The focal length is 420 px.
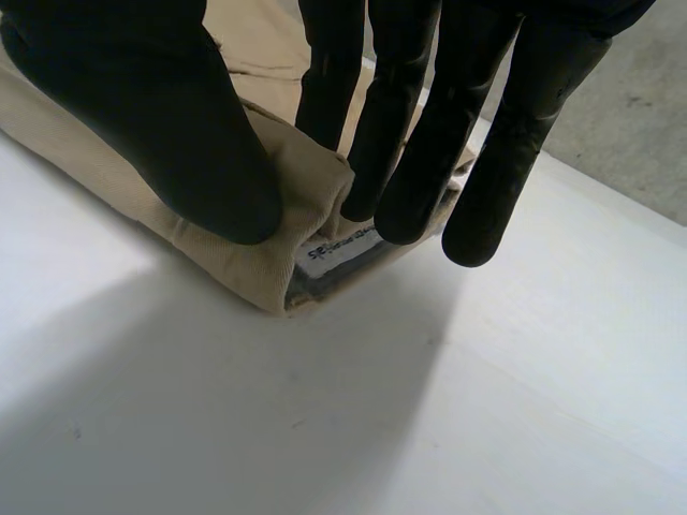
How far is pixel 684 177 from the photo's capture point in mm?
556

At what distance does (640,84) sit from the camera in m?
0.54

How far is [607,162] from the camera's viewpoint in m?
0.58

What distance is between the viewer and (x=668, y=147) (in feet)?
1.80

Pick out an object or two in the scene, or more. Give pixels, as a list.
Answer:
- shorts (242,269)

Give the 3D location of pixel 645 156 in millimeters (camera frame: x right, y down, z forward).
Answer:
(411, -132, 563)

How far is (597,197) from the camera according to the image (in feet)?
1.72

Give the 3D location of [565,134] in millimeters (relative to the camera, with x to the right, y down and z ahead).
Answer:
(317, -168, 590)

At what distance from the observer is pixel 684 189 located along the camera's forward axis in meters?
0.56

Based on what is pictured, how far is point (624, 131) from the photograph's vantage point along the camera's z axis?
562mm

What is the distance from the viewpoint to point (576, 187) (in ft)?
1.73
